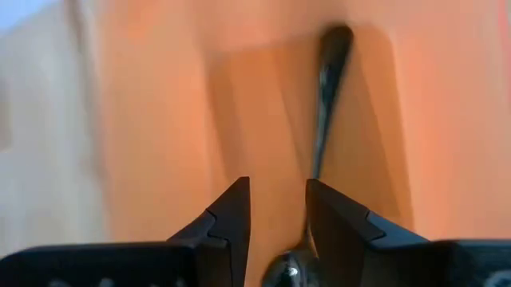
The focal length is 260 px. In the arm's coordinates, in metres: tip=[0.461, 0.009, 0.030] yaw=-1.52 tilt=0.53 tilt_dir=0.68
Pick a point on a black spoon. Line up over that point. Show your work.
Black spoon: pixel (293, 268)
Spot straight below the gripper: (300, 180)
Offset right in the picture ≈ -0.003 m
Offset up in the picture ≈ -0.048 m
Picture right, in the arm's axes = (cos(yaw), sin(yaw)) = (cos(-1.52), sin(-1.52)) = (0.051, -0.999)
Picture up, in the arm's axes = (-sin(yaw), cos(yaw)) = (0.999, 0.051)
Move = offset right · picture right + offset up · picture up = -0.003 · (0.051, -0.999) + (-0.048) · (0.999, 0.051) = (-0.048, 0.001) m
Goal = tip + move = (0.461, 0.009) + (-0.048, 0.001) = (0.413, 0.010) m
Length of the move = √((-0.048)² + 0.001²) = 0.048 m
Lined up before the move (within 0.02 m)? 0.048 ≥ 0.02, so no
